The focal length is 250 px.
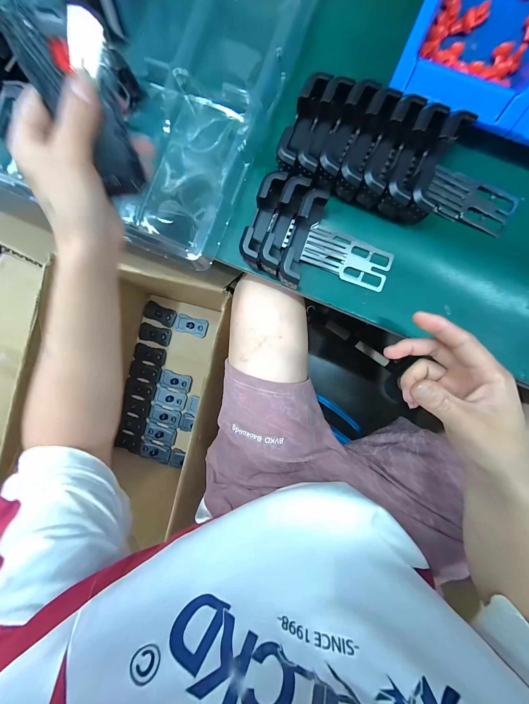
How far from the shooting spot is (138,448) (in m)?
0.88

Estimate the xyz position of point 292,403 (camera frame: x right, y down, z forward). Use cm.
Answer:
(4.2, 7.6, 37.1)

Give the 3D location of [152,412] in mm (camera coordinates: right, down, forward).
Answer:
(-387, 210, 869)

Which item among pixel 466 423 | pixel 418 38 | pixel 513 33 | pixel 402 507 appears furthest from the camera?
pixel 402 507

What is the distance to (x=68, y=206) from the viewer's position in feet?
0.65

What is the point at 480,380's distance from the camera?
20.5 centimetres

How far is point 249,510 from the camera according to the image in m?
0.27

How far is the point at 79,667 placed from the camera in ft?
0.48

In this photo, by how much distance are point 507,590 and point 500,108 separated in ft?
1.52

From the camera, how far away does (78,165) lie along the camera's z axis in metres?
0.20

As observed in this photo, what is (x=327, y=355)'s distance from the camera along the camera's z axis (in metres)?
1.00

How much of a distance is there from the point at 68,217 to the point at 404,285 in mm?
322

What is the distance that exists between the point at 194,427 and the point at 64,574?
1.029 feet

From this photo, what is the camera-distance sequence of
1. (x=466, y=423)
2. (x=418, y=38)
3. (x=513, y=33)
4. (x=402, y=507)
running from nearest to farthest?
(x=466, y=423) → (x=418, y=38) → (x=513, y=33) → (x=402, y=507)

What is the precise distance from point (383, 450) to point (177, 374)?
65.9cm

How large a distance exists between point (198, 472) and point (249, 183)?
49.2cm

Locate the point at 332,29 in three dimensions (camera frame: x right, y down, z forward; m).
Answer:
(0.082, -0.386, 0.302)

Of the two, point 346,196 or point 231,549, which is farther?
point 346,196

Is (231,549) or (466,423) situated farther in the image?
(231,549)

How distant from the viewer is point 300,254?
28.2 cm

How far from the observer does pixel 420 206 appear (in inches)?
9.43

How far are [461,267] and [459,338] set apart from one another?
117 mm

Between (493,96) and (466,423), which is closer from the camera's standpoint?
(466,423)
